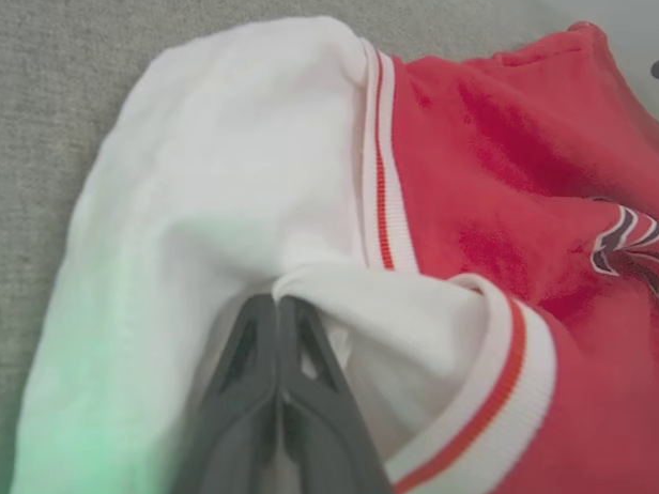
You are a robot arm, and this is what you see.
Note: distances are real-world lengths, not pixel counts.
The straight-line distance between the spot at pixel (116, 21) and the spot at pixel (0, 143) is 4 centimeters.
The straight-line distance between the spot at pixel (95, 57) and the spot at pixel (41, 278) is 5 centimeters.
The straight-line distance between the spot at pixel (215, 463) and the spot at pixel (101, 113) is 7 centimeters.
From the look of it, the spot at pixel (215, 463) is 6 centimeters from the camera.
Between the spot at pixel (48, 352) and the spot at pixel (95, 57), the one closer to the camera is the spot at pixel (48, 352).
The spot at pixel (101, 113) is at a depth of 10 centimeters.
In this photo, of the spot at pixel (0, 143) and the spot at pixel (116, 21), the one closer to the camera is the spot at pixel (0, 143).
